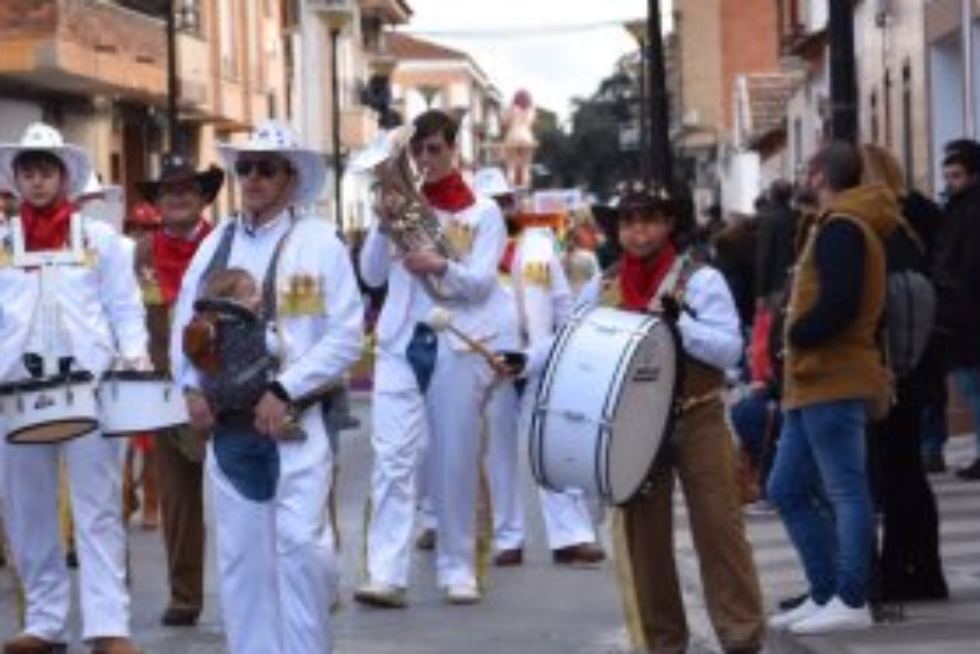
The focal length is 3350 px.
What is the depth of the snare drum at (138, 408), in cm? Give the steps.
Edge pixels: (98, 403), (187, 404)
Real size ≈ 32.4 cm
Size in pixels = √((187 - 98)² + (404 - 403)²) = 89 px
Distance = focal length · real size / size in pixels = 3350 · 32.4 / 89 = 1219.6 cm
